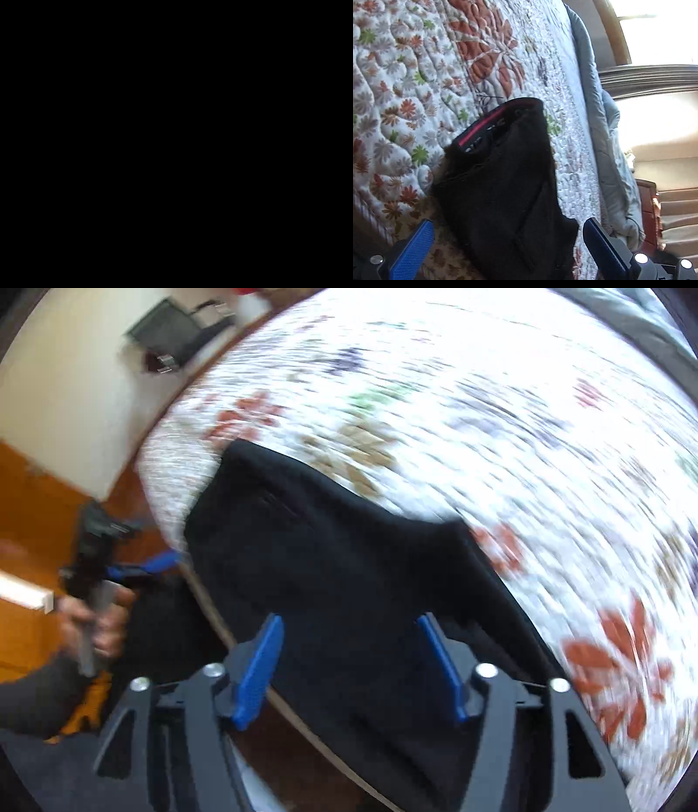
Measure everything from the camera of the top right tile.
Q1. If I drew a straight line from the black pants near <508, 190> to the surface at <539, 53>, how long would it be? Tell me briefly.
A1. About 37.4 centimeters.

Q2. If I drew a straight line from the surface at <617, 228> to the surface at <606, 271>, how long would it be? Tell me briefly.
A2. About 120.7 centimeters.

Q3. If I drew a straight line from the surface at <536, 85> to the surface at <452, 279>, how long would it be? Tell me briefly.
A3. About 35.6 centimeters.

Q4. If I drew a straight line from the surface at <449, 117> to the surface at <546, 271>, how long would it be? Tell me briefly.
A4. About 29.5 centimeters.

Q5. is the surface at <539, 53> behind the surface at <452, 279> depth-wise
A5. yes

